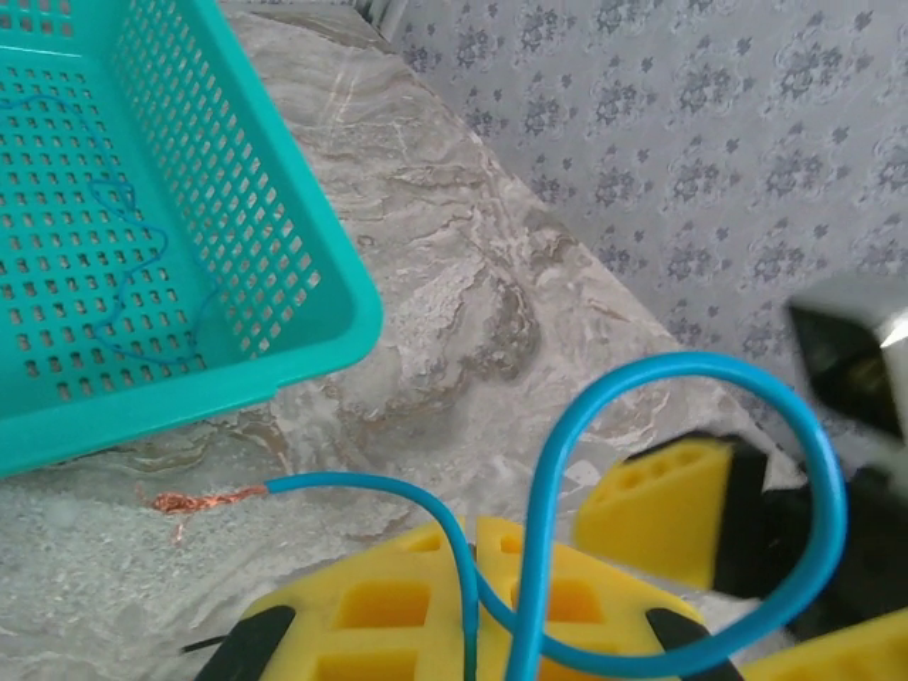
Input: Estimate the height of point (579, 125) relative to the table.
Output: Around 5.1 cm
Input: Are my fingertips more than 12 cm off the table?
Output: Yes
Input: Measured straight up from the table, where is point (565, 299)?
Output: Around 0.0 cm
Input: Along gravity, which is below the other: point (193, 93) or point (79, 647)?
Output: Point (79, 647)
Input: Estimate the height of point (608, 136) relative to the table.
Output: Around 6.5 cm
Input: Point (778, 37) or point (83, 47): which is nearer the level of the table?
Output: Point (83, 47)
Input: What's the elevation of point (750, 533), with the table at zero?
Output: Around 15.4 cm
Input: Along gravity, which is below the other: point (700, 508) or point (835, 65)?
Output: Point (700, 508)
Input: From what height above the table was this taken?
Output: Around 28.6 cm
